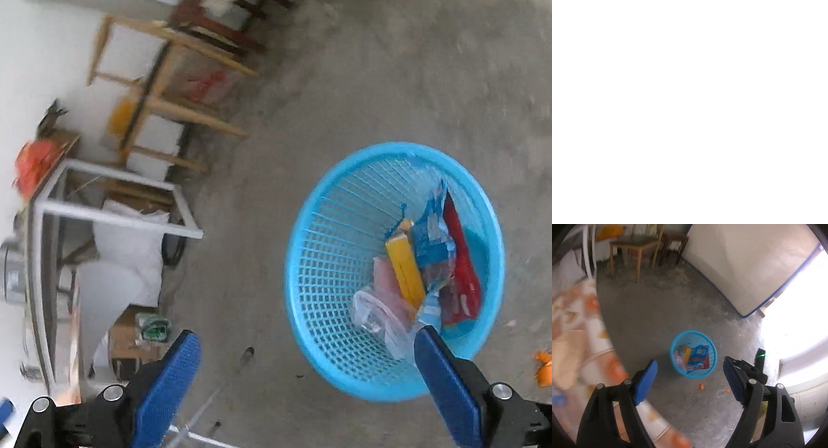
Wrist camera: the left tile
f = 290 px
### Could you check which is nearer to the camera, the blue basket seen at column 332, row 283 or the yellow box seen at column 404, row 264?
yellow box

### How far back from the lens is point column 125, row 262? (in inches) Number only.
59

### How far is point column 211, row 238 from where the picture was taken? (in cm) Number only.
110

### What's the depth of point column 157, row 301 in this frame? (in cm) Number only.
160

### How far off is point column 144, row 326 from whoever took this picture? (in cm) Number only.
134

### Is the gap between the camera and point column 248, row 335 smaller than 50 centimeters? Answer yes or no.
No.

